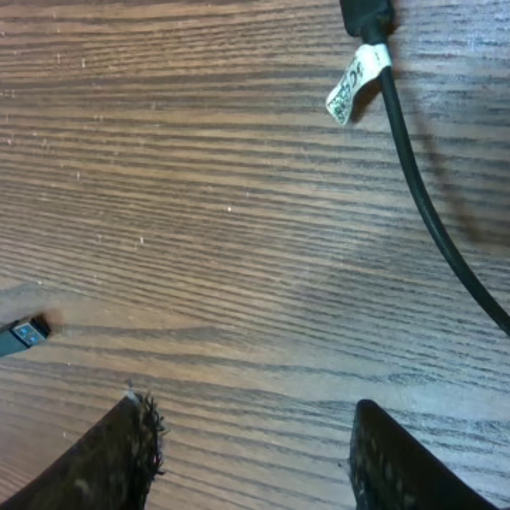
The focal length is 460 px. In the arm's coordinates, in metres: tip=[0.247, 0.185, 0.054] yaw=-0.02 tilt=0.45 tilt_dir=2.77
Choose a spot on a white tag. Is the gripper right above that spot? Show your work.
White tag: at (369, 63)
Where the gripper would land: (341, 310)
Gap right in the picture ≈ 0.007 m
Gap up in the picture ≈ 0.074 m
Picture right, in the arm's axes = (cos(yaw), sin(yaw)) = (cos(-0.02), sin(-0.02)) = (1.000, -0.020)
Picture up, in the arm's axes = (-sin(yaw), cos(yaw)) = (0.020, 1.000)
Move = gap right × picture right + gap up × picture up = 0.007 × (1.000, -0.020) + 0.074 × (0.020, 1.000) = (0.008, 0.074) m
New position = tip + move = (0.247, 0.185) + (0.008, 0.074) = (0.255, 0.259) m
Length of the move = √(0.008² + 0.074²) = 0.074 m
Lined up (within 0.02 m)? 0.074 ≥ 0.02, so no
